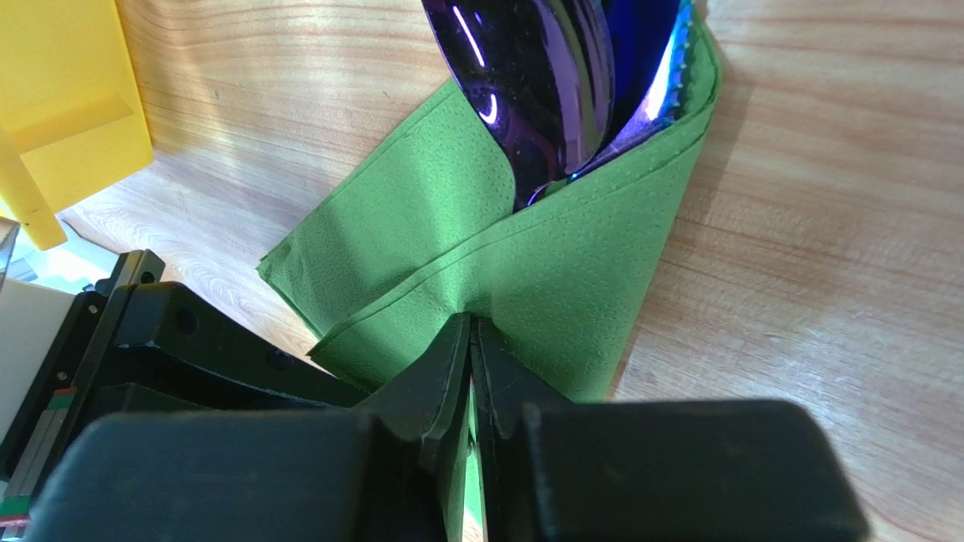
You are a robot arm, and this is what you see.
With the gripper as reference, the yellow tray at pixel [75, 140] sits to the left.
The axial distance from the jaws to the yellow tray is 0.077 metres.
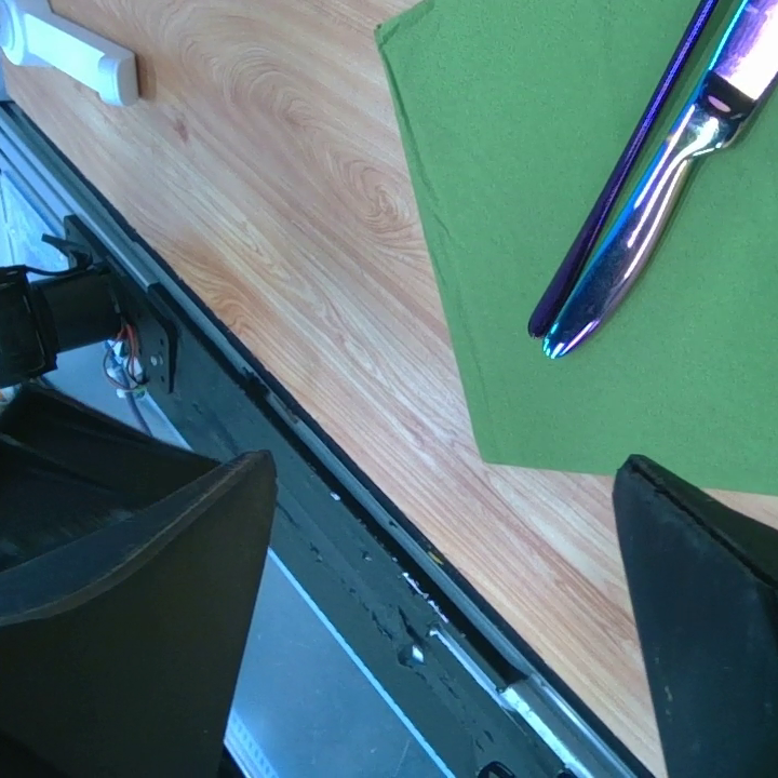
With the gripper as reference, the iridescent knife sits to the right.
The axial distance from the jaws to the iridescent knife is 0.110 metres.
